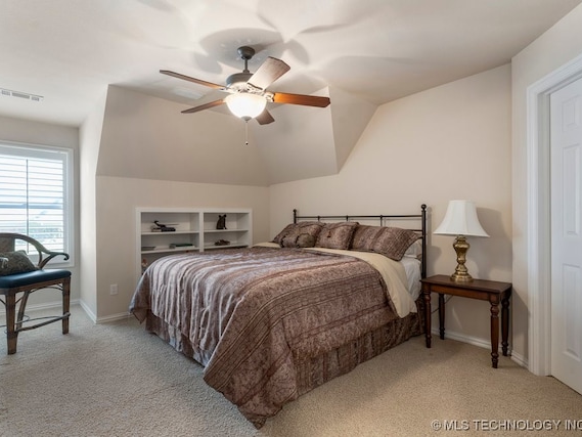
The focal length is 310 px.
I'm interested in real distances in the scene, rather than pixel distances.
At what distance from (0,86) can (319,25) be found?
3.24m

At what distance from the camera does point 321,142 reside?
387 centimetres

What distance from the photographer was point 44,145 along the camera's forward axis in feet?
13.8

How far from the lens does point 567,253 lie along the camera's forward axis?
7.16ft

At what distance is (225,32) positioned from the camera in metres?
2.24

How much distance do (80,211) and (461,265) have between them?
489 cm

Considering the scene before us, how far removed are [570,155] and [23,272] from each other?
4836 millimetres

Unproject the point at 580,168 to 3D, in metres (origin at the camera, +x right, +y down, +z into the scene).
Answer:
(1.93, -0.33, 2.07)

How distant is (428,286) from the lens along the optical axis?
2791 mm

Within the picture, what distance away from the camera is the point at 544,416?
6.14ft

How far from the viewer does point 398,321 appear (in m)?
2.91

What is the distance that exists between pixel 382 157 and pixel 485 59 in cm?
134

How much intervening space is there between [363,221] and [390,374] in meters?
1.88

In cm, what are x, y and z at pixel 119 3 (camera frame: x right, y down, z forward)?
(-106, -133, 191)

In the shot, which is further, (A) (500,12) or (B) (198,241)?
(B) (198,241)

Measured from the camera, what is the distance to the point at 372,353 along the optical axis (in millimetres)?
2663

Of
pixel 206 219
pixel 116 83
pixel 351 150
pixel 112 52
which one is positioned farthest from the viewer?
pixel 206 219

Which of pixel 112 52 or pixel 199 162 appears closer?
pixel 112 52

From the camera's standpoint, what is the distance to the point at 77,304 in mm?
4413

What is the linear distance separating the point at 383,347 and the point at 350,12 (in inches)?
104

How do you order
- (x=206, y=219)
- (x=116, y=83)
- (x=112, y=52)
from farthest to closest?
(x=206, y=219) → (x=116, y=83) → (x=112, y=52)

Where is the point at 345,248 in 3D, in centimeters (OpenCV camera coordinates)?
(58, 32, 335)

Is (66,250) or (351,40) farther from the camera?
(66,250)
